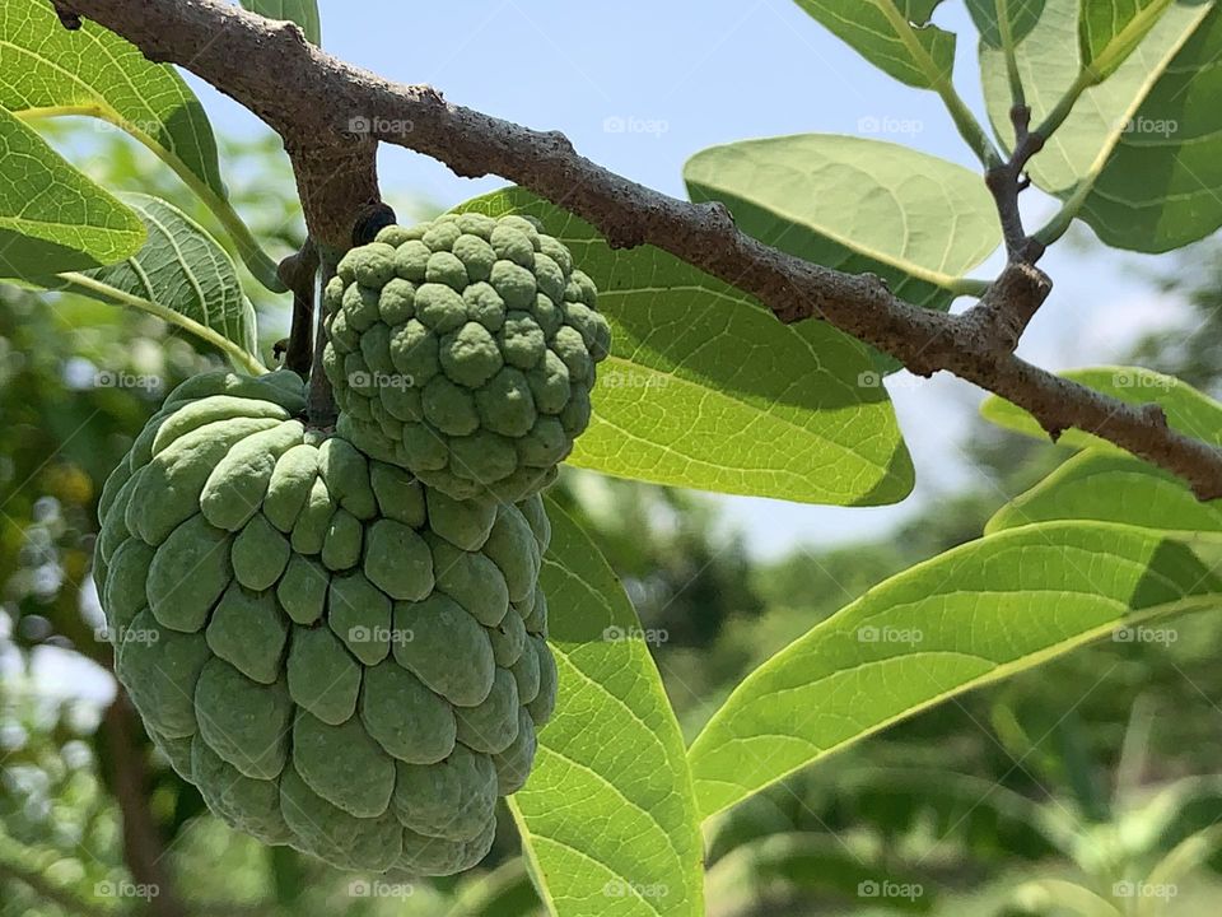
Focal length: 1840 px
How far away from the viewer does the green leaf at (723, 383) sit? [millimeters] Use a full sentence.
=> The green leaf at (723, 383) sits 343 mm from the camera.
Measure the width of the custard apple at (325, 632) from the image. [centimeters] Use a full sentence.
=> The width of the custard apple at (325, 632) is 7.9 cm.
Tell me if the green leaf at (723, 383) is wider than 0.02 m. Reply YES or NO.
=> YES
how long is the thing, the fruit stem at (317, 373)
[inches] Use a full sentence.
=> The real-world length of the fruit stem at (317, 373) comes to approximately 1.1 in.
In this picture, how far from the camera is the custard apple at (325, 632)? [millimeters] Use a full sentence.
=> The custard apple at (325, 632) sits 271 mm from the camera.
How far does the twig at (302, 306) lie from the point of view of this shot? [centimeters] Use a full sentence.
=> Seen from the camera, the twig at (302, 306) lies at a depth of 30.9 cm.
